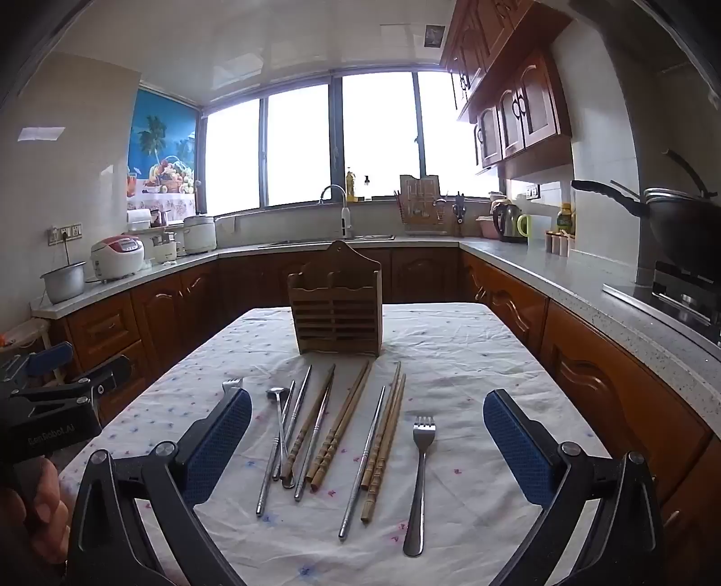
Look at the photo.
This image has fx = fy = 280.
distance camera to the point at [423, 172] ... 1590mm
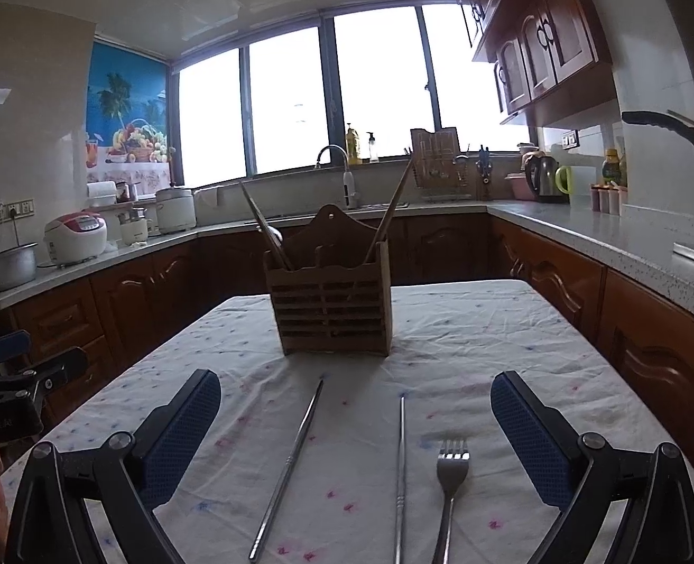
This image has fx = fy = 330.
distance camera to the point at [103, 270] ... 847mm
